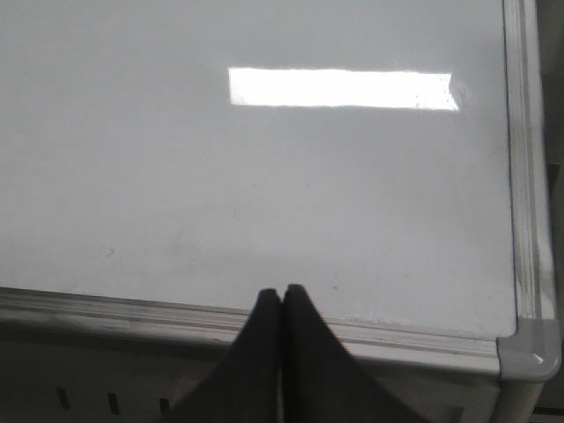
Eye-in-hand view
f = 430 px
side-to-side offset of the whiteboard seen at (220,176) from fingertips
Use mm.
Something like 38 millimetres left.
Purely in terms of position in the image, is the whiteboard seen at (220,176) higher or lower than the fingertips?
In the image, the whiteboard seen at (220,176) appears higher than the fingertips.
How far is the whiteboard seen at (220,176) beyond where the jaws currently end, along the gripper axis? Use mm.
153 millimetres forward.
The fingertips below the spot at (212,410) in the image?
No.
